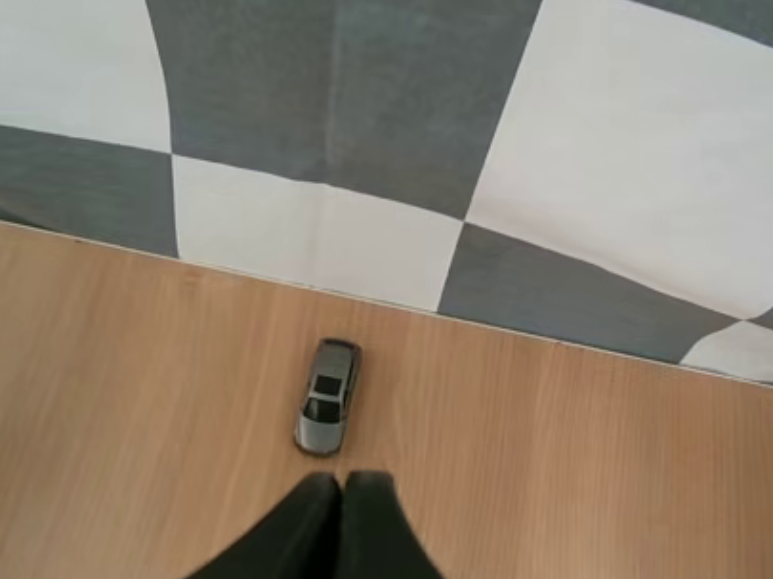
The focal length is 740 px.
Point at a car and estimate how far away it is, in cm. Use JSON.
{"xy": [338, 358], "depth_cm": 41.1}
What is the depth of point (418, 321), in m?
0.450
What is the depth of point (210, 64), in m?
0.326
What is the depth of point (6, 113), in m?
0.367
